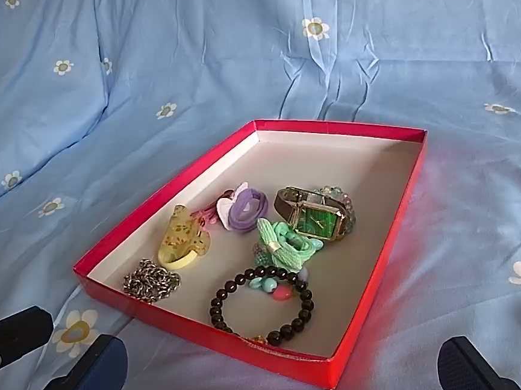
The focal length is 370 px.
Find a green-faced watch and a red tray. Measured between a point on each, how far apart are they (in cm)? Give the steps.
Green-faced watch: at (315, 216), depth ~ 26.5 cm
Red tray: at (333, 259), depth ~ 25.8 cm
Offset in the image plane ~ 3.2 cm
Depth offset = 26.5 - 25.8 = 0.7 cm
Total distance = sqrt(offset in the image plane**2 + depth offset**2) = sqrt(3.2**2 + 0.7**2) = 3.3 cm
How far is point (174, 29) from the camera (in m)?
0.681
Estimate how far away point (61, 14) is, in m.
0.721
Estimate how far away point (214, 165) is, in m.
0.393
